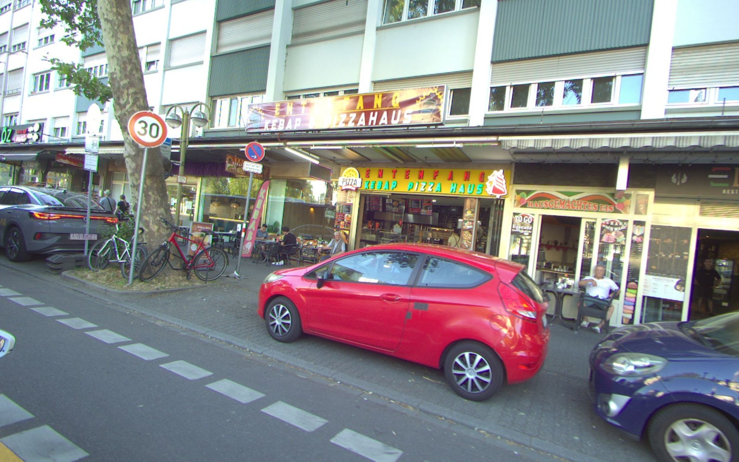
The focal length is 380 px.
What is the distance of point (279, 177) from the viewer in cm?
1303

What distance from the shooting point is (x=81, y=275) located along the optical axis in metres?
7.23

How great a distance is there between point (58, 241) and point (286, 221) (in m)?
6.58

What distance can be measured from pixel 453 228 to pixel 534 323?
40.7 ft

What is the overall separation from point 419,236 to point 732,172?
33.2 ft

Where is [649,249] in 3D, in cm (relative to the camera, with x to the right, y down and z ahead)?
(587, 17, 800)

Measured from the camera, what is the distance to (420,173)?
1030cm

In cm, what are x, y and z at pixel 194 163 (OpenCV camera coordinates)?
(-696, -294, 1499)

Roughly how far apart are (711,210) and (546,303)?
6550 mm

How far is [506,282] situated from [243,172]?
1025 centimetres

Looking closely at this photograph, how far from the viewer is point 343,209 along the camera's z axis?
11.6 m

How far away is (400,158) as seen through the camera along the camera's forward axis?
1026 cm

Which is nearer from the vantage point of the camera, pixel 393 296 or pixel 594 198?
pixel 393 296

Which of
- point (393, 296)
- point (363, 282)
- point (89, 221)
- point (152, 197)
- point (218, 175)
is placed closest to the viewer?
point (393, 296)

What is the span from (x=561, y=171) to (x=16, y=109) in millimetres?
32203

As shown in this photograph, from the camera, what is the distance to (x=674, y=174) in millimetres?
7667

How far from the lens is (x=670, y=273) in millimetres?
8197

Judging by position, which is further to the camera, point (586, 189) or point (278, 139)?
point (278, 139)

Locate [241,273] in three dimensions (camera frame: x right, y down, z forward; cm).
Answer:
(-334, 78, 980)

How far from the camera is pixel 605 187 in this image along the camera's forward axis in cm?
824

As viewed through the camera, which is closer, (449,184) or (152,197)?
(152,197)

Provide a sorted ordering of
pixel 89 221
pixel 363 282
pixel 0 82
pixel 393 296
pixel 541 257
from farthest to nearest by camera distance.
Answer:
1. pixel 0 82
2. pixel 541 257
3. pixel 89 221
4. pixel 363 282
5. pixel 393 296

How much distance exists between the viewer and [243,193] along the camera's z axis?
21.7 m
